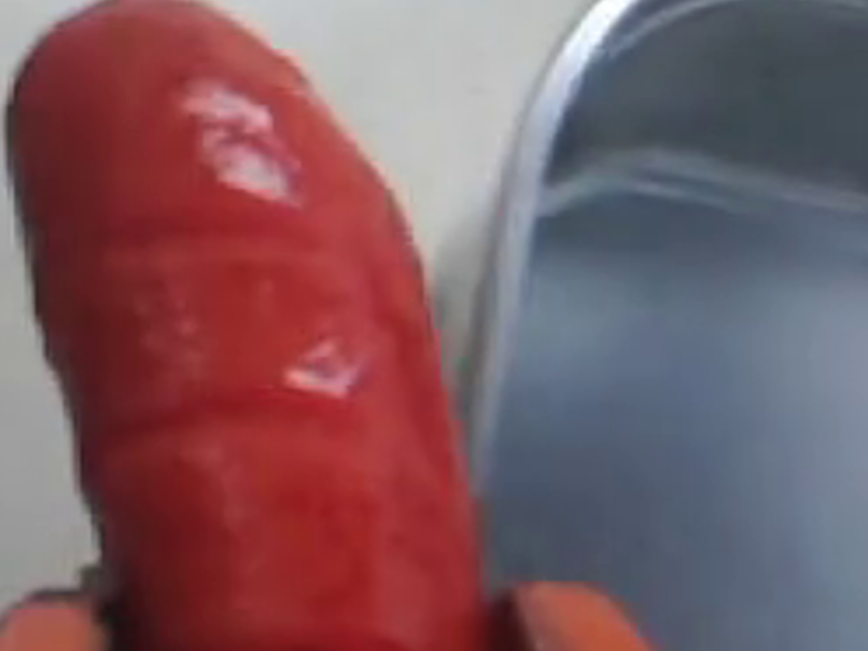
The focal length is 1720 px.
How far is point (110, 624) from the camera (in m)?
0.11
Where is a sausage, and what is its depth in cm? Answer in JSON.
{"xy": [232, 309], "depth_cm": 11.1}
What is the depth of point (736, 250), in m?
0.24
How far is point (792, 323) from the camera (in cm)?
23.8
